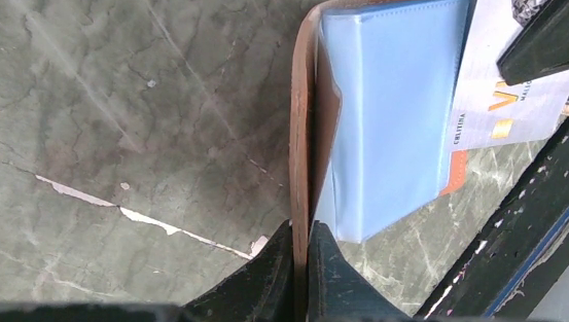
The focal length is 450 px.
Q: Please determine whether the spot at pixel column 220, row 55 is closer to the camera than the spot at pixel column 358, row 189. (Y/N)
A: Y
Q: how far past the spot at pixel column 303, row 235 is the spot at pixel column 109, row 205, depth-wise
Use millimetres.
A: The spot at pixel column 109, row 205 is 28 millimeters farther back.
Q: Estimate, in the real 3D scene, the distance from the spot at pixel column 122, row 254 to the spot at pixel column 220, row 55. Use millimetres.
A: 80 millimeters or so.
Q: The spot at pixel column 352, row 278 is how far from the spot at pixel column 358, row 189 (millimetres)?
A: My estimate is 89 millimeters.
